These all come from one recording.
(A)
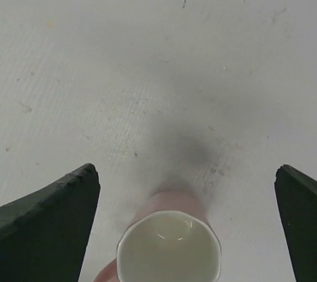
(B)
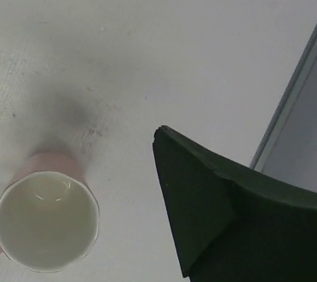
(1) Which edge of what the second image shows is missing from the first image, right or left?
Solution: right
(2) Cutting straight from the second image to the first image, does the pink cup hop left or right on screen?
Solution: right
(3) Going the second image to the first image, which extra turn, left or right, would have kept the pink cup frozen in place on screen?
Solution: right
